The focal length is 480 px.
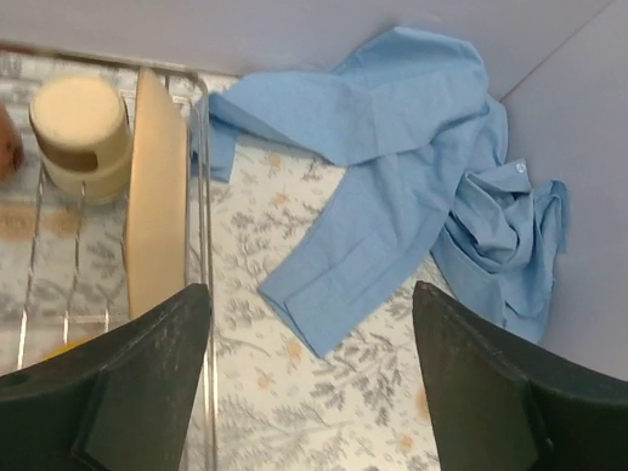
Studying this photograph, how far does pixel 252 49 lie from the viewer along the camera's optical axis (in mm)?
538

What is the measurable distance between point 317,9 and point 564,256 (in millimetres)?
388

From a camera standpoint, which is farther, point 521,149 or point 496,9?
point 521,149

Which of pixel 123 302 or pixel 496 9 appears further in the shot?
pixel 496 9

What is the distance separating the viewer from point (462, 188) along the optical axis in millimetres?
526

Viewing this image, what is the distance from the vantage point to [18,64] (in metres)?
0.459

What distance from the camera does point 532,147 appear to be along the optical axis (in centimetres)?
59.5

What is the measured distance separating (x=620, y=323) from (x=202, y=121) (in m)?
0.469

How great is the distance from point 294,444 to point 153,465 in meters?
0.356

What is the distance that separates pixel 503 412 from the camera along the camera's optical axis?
77 millimetres

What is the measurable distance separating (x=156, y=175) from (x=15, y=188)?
9.56 inches

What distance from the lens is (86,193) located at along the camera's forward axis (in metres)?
0.389

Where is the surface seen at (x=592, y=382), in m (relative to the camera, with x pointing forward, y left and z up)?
(0.073, -0.043, -0.023)

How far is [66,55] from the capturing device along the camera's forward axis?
18.94 inches

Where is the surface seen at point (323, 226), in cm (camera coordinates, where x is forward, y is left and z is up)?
(50.6, -1.0, 1.0)

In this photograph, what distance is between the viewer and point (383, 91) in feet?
1.783

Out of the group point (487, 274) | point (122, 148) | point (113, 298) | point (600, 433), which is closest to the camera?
point (600, 433)

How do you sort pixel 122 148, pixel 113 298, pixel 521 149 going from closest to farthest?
pixel 122 148 < pixel 113 298 < pixel 521 149

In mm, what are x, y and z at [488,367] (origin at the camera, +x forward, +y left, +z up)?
(84, -31, -23)

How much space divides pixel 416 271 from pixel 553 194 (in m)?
0.187

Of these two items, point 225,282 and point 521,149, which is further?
point 521,149

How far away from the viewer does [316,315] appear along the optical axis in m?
0.470

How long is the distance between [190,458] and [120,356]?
1.155 feet
